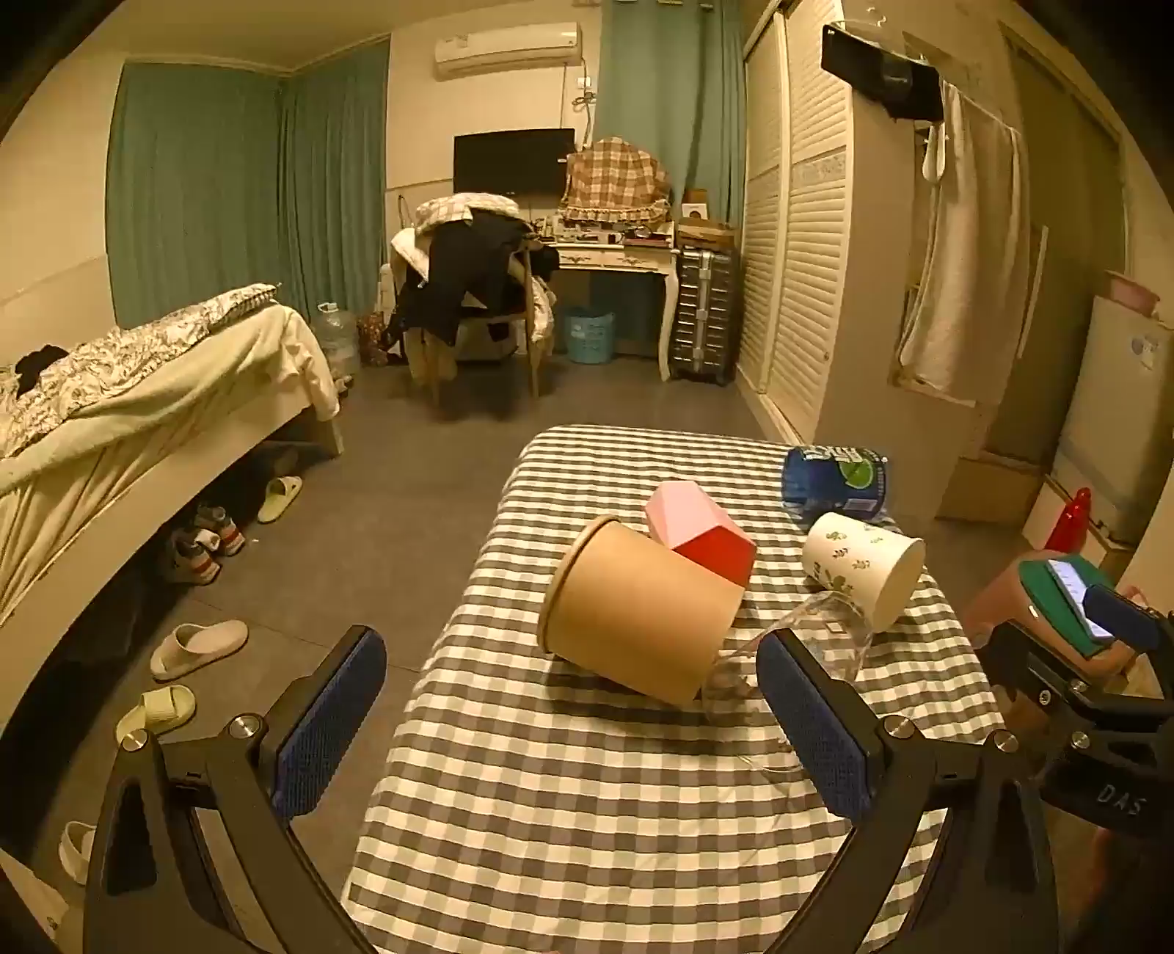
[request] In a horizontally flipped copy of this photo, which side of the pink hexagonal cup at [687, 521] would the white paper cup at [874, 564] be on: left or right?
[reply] left
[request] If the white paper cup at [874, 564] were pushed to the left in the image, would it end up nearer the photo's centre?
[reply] yes
